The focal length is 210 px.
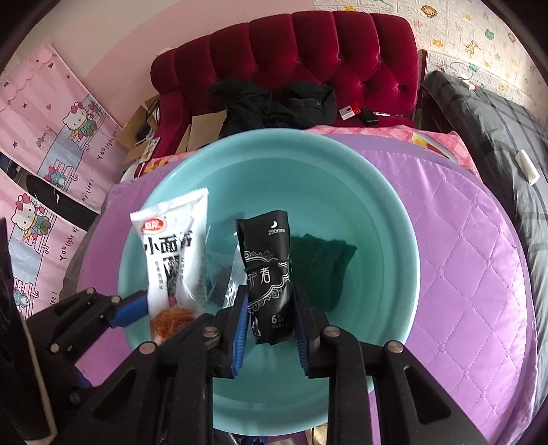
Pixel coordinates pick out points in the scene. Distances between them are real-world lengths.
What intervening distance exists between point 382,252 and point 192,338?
0.142 meters

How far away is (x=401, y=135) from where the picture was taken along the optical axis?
0.301 meters

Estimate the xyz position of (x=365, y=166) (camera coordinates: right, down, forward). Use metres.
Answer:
(0.075, -0.048, 0.159)

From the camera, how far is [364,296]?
0.526 feet

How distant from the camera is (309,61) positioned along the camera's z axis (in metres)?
0.690

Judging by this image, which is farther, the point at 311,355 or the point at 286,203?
the point at 286,203

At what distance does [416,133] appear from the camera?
0.296 metres

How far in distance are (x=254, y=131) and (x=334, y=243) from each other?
5.48 inches

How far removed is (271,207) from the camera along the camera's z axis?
25.3 cm

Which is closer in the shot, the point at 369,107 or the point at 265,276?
the point at 265,276

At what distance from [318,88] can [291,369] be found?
88.7 cm

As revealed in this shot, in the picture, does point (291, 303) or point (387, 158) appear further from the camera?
point (387, 158)

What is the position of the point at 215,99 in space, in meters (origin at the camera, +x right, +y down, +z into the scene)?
(-0.264, -0.567, 0.823)

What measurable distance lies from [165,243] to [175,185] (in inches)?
3.91

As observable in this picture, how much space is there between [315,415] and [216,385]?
0.097 metres

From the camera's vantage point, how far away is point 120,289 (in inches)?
6.59

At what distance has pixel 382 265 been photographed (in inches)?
5.76

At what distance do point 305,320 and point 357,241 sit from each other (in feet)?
0.393

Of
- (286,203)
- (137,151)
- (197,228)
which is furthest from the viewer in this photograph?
(137,151)

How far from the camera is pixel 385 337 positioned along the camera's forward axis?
0.108 m

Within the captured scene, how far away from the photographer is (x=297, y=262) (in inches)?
7.94

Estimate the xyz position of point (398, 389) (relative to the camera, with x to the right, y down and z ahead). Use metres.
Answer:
(0.040, 0.052, 0.042)

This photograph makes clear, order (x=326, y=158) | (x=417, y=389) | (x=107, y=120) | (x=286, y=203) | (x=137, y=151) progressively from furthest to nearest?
1. (x=107, y=120)
2. (x=137, y=151)
3. (x=286, y=203)
4. (x=326, y=158)
5. (x=417, y=389)
